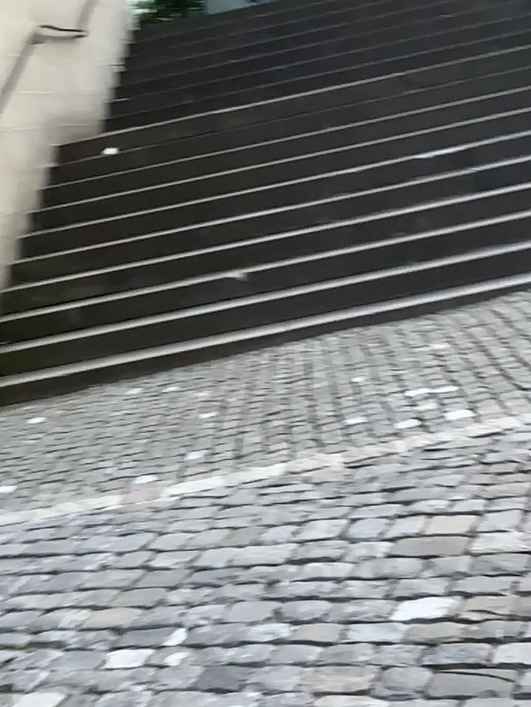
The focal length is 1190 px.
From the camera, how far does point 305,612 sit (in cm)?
323

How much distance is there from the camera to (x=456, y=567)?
328 centimetres

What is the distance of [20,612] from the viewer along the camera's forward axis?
12.1 feet

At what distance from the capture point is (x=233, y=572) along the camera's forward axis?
144 inches

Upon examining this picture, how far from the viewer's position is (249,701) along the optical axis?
279cm

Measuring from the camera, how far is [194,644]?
3.18 m

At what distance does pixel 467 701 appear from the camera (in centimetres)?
255
